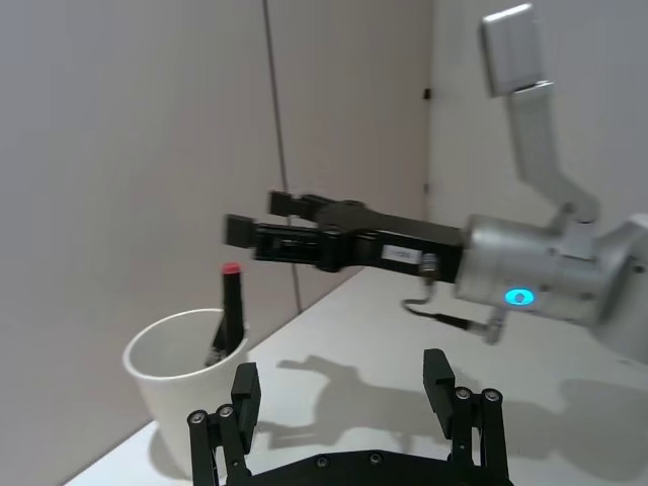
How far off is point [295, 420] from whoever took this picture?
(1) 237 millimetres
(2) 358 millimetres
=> (2)
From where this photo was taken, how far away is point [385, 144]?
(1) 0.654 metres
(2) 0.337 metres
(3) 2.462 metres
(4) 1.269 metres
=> (1)
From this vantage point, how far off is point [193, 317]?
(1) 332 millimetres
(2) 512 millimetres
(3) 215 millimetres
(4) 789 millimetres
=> (1)
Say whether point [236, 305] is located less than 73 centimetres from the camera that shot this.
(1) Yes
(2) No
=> (1)
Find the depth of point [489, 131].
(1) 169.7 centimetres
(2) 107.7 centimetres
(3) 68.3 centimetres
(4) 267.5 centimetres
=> (3)
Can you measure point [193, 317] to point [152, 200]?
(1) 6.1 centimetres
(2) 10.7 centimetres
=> (2)
